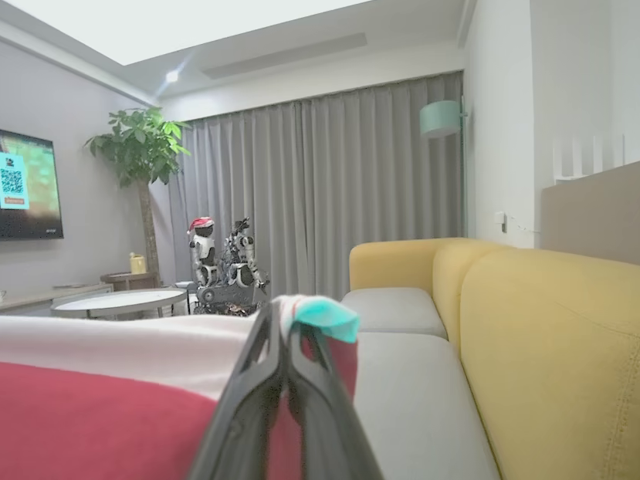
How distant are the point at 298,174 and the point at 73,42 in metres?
2.154

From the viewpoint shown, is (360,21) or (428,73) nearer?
(360,21)

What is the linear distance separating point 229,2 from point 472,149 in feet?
6.672

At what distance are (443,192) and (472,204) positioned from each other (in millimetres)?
539

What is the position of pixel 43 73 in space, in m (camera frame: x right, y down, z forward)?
(-2.063, -1.253, 2.766)

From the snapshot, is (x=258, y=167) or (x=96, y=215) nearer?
(x=96, y=215)

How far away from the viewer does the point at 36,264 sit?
8.223ft

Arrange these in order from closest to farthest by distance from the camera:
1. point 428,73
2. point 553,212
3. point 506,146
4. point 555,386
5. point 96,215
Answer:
point 555,386 → point 553,212 → point 506,146 → point 96,215 → point 428,73

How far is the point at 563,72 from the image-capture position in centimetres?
161.2

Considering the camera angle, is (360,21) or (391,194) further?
(391,194)

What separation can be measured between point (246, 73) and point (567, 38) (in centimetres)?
296.5

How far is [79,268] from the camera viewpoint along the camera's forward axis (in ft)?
9.407

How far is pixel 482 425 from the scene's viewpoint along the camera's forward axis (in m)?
0.839

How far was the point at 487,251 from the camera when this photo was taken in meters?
1.521

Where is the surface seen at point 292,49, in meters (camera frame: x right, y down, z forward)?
(-0.250, -1.693, 3.578)

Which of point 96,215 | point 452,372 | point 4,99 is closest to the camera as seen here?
point 452,372

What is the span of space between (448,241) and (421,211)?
88.2 cm

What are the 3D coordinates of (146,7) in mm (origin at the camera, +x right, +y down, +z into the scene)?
(-1141, -1527, 2544)

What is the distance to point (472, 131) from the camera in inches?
121.14

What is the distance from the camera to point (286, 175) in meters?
3.933

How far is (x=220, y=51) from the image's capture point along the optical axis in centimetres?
348.9

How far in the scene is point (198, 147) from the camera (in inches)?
162.97

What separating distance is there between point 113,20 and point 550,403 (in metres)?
3.231
